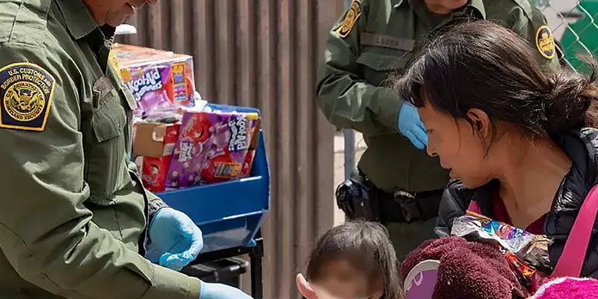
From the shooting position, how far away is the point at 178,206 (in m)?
3.30

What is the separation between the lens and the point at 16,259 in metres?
2.18

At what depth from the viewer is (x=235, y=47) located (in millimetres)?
4417

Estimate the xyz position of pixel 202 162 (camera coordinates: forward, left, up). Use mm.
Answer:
(3376, 316, -43)

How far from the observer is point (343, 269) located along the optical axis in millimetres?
3121

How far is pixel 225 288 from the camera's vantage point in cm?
246

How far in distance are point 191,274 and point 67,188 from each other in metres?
1.26

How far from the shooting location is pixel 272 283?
4650 mm

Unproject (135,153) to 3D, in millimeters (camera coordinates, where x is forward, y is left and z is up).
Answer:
(3219, 508, -12)

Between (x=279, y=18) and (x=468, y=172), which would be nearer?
(x=468, y=172)

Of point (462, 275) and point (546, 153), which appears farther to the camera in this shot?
point (546, 153)

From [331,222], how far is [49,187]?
2.78 m

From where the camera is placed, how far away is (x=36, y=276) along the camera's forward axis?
2.19 meters

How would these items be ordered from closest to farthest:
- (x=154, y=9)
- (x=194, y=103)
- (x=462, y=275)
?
(x=462, y=275) → (x=194, y=103) → (x=154, y=9)

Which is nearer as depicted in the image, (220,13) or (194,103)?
(194,103)

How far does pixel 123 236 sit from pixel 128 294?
20 centimetres

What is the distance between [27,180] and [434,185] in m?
1.83

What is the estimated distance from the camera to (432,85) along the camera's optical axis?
199cm

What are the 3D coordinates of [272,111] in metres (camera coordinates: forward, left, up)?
(4.56, 0.12, 0.17)

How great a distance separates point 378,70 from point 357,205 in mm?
501

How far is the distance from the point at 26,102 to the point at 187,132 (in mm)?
1228

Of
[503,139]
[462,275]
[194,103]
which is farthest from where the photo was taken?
[194,103]

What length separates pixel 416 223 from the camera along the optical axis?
144 inches
